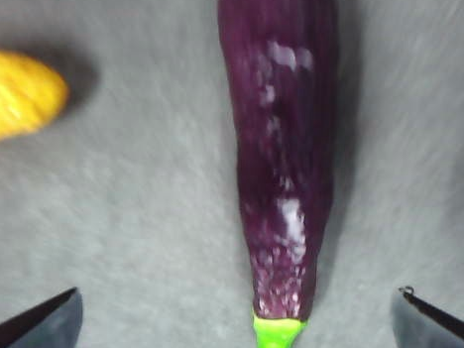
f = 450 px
Is the eggplant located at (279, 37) left or right of the gripper, and by how much?
Probably 13mm to the right.

Along the tool's pointing axis, how far past the tip is the eggplant?
I'd say 47mm.

